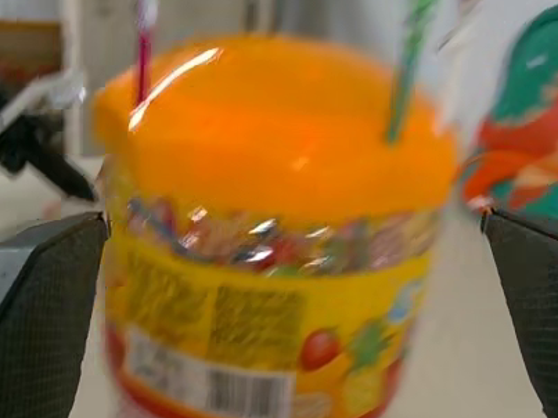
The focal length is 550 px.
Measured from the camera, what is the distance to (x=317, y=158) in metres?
0.175

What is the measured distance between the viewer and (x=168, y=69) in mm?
191

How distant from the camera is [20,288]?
69 millimetres

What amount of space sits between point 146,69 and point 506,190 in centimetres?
50.9

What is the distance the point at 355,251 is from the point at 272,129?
0.163ft

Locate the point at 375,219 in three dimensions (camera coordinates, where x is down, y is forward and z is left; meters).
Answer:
(0.003, 0.183, -0.032)

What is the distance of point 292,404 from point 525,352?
139 millimetres

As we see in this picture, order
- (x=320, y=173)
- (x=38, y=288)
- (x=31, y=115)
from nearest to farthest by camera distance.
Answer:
(x=38, y=288) < (x=320, y=173) < (x=31, y=115)

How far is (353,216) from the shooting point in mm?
180

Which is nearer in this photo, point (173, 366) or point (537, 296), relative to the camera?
point (537, 296)

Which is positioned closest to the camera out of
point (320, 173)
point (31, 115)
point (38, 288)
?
point (38, 288)

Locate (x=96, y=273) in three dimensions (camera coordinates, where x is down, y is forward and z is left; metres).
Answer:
(0.011, 0.098, 0.033)

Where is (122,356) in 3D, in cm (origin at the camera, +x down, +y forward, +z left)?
(6.0, 22.5, 6.4)

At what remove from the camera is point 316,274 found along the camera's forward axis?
7.37 inches

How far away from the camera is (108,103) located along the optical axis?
0.635 ft

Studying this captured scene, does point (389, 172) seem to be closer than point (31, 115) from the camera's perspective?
Yes

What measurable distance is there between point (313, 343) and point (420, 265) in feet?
0.162

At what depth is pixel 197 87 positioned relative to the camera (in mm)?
185

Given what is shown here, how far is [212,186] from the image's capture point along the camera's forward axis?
0.179m

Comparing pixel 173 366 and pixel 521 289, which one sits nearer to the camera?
pixel 521 289

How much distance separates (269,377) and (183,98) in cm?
10.7

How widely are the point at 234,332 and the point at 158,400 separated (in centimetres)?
5.2

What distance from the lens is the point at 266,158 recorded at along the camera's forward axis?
6.93 inches
